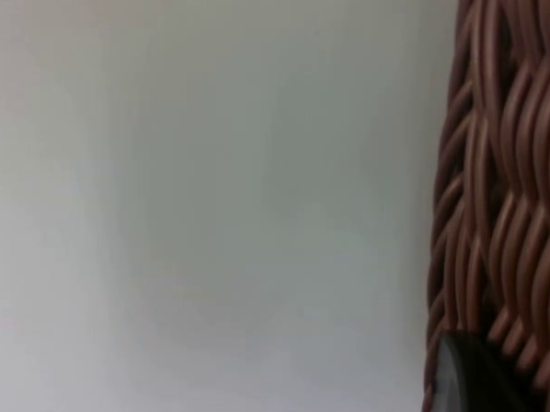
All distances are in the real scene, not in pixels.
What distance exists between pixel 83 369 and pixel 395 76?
0.195m

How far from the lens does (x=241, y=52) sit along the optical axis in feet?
0.801

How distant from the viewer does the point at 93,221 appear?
0.240m

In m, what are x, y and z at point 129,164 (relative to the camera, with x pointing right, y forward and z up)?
(-0.062, 0.240, 0.018)

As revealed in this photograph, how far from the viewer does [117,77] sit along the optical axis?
232 millimetres

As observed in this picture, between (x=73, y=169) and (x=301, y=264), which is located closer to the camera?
(x=73, y=169)

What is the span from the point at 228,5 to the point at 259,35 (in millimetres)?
18

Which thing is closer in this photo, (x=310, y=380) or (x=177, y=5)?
(x=177, y=5)

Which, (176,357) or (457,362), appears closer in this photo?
(457,362)

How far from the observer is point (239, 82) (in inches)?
9.69

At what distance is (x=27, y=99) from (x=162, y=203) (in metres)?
0.067

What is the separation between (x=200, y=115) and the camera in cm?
24.4

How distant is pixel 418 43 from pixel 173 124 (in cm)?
12.0

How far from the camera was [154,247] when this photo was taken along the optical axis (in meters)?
0.249

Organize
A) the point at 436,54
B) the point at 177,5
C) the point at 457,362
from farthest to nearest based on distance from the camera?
the point at 436,54 → the point at 177,5 → the point at 457,362

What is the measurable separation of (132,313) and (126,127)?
82mm

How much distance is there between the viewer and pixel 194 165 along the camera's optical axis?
9.74 inches

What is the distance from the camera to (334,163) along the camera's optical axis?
265 millimetres

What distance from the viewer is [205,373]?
0.879 ft

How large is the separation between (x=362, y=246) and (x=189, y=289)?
8.7 centimetres

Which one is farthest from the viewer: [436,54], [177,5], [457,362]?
[436,54]

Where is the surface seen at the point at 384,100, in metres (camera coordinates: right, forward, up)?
(0.052, 0.266, 0.050)

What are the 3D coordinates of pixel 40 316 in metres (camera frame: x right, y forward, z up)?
(-0.099, 0.242, -0.047)
